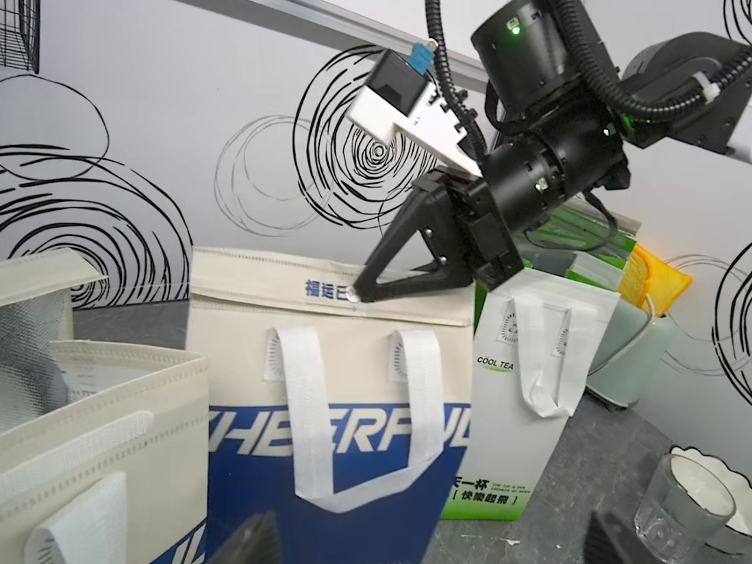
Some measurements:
**find the forward offset of the white carry strap seen at [298, 342] from the fingertips along the gripper's pointing direction
No need to be exact. Say it as you would aloud.**
one hundred seventy-six millimetres

**What advance is still needed to bring the fingertips level with the bag seen at [340, 379]? No need to be exact. Say it as you would aloud.**
one hundred eighty-three millimetres

**How much lateral travel brings the tool tip in line with the bag seen at [340, 379]? No need to be exact. Say it as you would aloud.**
left sixty millimetres

**In image terms, is the white carry strap seen at [298, 342] left of the end effector? True or false?**
true

